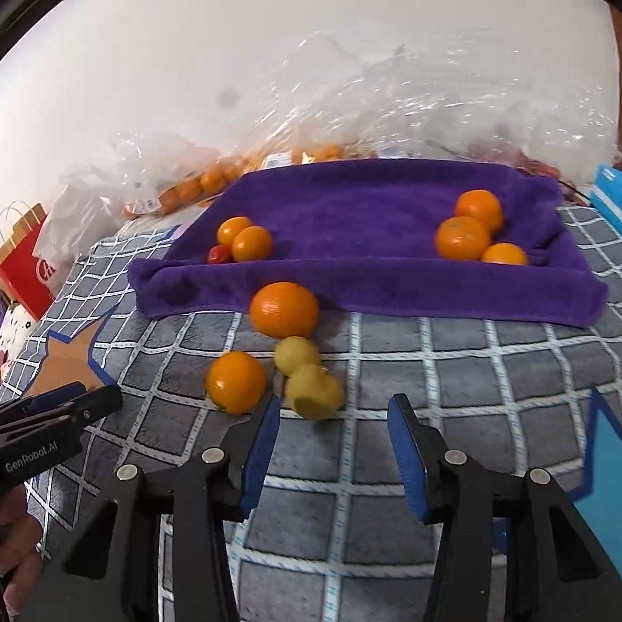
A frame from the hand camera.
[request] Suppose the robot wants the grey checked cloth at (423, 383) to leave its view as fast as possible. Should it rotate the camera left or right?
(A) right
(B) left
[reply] B
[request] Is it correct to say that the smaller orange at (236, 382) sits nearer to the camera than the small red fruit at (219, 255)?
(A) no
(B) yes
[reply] B
